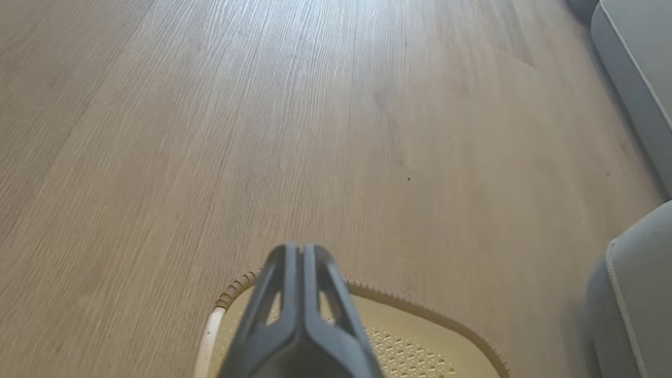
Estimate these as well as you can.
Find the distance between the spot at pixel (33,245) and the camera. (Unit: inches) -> 19.8 inches
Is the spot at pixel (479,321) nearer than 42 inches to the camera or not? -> yes
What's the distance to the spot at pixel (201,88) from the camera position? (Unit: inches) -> 29.6 inches
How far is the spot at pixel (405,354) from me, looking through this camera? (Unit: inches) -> 20.2 inches
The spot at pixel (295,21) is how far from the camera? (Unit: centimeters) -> 98.8 centimeters
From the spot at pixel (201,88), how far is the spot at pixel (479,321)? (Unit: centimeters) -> 53.2 centimeters
